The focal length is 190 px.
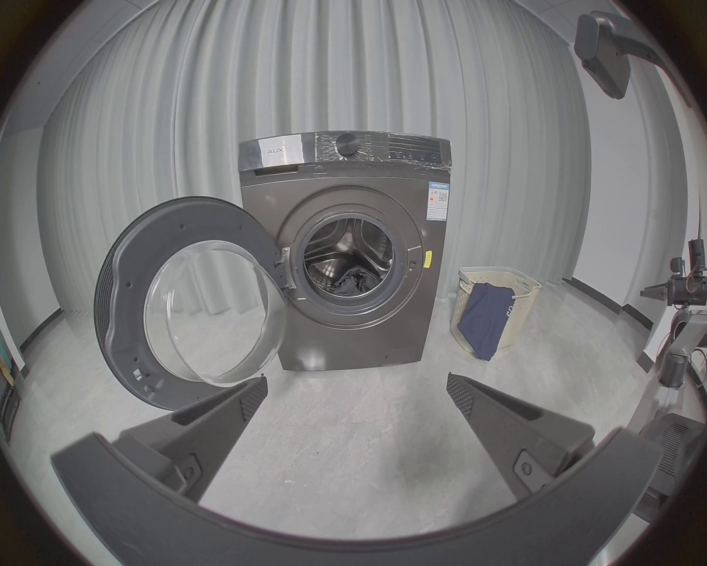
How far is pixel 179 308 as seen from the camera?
3.332 ft

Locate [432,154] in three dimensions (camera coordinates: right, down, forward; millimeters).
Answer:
(216, -347, 439)

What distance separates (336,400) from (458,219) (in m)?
1.155

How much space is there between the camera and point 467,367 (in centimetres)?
73.9

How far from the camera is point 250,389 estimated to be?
0.264 feet

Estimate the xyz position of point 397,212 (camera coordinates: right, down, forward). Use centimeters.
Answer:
(12.5, -19.4, 51.6)

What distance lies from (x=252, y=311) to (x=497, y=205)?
1.800 metres

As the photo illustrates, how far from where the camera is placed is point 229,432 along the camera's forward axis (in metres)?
0.059

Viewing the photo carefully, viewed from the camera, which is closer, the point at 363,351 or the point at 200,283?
the point at 363,351

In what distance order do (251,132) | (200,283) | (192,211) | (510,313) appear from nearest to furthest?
(192,211), (510,313), (251,132), (200,283)

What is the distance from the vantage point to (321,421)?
1.835 ft

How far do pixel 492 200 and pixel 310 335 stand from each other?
136.4 centimetres

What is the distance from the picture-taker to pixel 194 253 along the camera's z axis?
28.2 centimetres

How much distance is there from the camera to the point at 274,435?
1.635 feet

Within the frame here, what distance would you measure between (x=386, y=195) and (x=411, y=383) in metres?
0.691

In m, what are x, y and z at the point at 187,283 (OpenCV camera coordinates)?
(-1.047, 0.016, 0.978)

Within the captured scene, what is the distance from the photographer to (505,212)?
1115mm

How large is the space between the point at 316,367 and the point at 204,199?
688mm

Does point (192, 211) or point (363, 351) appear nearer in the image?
point (192, 211)

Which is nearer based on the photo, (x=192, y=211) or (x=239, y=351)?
(x=192, y=211)

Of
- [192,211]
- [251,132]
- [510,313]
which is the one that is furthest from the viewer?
[251,132]

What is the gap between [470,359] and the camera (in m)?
0.775

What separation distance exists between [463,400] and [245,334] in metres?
1.114
